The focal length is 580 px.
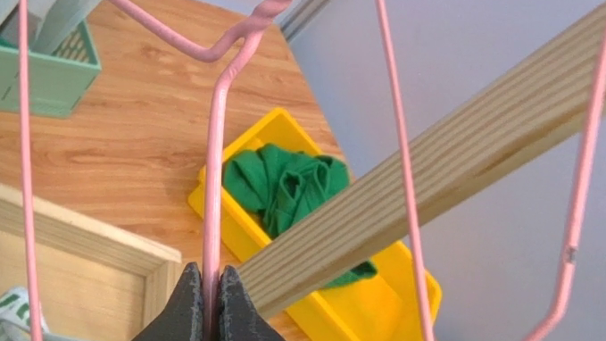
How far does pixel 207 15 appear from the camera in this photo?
0.99 m

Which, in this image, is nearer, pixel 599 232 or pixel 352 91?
pixel 599 232

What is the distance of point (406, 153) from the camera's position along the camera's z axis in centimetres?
35.2

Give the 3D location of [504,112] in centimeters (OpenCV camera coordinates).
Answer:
(10.0, -2.9, 31.3)

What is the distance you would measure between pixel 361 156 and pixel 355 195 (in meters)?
0.72

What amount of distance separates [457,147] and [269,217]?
1.467ft

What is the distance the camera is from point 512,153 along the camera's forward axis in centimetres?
30.4

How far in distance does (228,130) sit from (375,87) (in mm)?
336

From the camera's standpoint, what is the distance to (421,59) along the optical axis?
102.4cm

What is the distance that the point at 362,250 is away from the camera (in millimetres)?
359

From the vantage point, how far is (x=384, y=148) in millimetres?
1053

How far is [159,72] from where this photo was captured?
2.666 feet

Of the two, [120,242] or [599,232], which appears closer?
[120,242]

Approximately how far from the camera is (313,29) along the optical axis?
116.9 cm

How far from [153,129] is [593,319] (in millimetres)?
647

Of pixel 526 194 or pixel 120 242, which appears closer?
pixel 120 242

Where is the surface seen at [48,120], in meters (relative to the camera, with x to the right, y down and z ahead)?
(-0.286, -0.057, 0.620)
